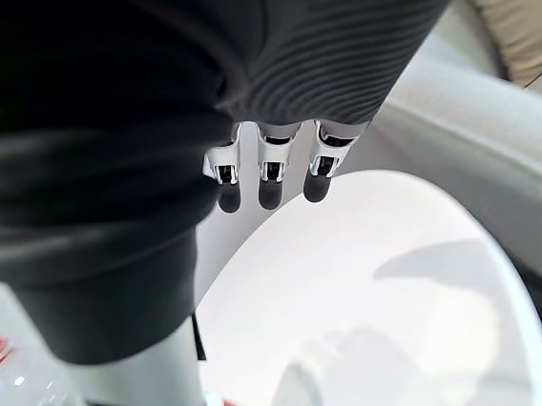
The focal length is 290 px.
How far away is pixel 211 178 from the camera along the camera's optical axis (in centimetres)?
6.5

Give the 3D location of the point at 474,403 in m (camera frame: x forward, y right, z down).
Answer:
(0.154, 0.110, 0.109)

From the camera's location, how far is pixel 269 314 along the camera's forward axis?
1.158ft

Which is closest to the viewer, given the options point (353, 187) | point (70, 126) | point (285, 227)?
point (70, 126)

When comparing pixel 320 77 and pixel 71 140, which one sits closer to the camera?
pixel 71 140

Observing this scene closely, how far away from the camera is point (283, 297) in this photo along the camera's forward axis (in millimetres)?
349

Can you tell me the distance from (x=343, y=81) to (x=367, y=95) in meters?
0.010

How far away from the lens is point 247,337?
1.175 feet

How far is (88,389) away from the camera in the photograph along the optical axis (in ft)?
0.199

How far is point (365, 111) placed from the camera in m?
0.084

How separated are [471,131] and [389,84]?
284mm

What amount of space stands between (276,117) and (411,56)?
0.034 m

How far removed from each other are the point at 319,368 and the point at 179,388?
201 millimetres

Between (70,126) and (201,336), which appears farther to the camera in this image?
(201,336)

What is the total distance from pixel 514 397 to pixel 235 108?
0.655 feet

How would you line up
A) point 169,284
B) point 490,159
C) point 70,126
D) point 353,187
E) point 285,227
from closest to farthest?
point 70,126, point 169,284, point 490,159, point 353,187, point 285,227

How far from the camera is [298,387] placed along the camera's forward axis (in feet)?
0.804

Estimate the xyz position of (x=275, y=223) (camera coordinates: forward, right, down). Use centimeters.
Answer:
(51.1, 0.7, 3.7)

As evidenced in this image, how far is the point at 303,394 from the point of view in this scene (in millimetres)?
236

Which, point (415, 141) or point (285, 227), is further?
point (285, 227)

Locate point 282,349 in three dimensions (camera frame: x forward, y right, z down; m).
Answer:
(0.292, 0.012, 0.152)

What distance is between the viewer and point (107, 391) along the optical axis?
0.201 feet

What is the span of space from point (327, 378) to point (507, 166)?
245 millimetres
